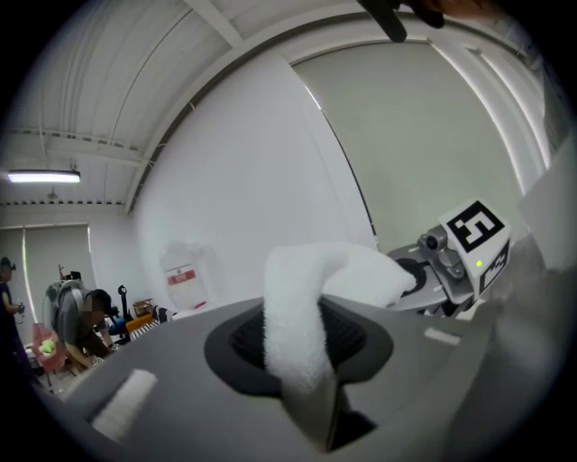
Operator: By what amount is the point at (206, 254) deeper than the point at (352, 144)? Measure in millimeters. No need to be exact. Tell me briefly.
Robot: Approximately 226mm.
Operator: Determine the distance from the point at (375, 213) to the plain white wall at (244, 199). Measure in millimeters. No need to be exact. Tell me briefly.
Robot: About 692mm, straight-line.
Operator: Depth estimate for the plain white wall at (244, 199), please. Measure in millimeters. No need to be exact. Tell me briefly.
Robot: 709mm from the camera.
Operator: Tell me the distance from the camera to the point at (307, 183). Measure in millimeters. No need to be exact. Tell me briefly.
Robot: It's about 579mm away.
